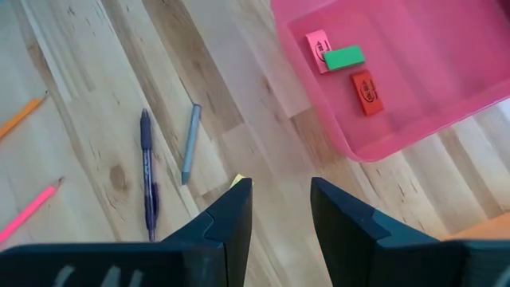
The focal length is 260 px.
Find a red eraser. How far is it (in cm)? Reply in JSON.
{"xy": [372, 107], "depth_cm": 27.8}
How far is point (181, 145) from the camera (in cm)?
28.8
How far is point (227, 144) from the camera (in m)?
0.29
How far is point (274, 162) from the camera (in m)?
0.28
